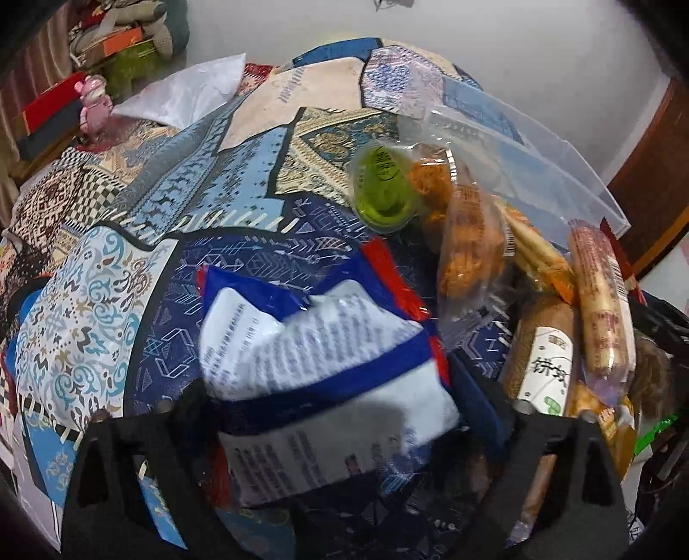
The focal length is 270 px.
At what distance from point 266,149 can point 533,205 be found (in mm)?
232

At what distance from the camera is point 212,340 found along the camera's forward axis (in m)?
0.087

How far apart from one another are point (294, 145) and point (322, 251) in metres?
0.123

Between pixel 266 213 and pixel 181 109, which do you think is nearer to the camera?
pixel 266 213

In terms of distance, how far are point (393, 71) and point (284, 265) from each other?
480mm

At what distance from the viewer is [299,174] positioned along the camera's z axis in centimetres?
18.7

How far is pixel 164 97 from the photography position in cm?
49.9

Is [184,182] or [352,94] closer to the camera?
[184,182]

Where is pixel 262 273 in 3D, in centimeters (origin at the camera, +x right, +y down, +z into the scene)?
(-4.3, -0.3, 13.4)

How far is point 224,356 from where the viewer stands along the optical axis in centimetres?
8.5

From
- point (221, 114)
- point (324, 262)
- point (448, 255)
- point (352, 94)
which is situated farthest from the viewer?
point (352, 94)

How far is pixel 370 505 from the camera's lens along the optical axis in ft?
0.242

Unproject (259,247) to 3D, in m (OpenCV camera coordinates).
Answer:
(-0.048, -0.017, 0.143)

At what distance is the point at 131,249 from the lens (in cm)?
14.2

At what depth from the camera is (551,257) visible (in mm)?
115

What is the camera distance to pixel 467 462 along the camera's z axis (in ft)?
0.249

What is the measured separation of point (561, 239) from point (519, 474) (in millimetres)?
252

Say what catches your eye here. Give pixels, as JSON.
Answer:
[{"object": "white packet", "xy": [327, 366]}]
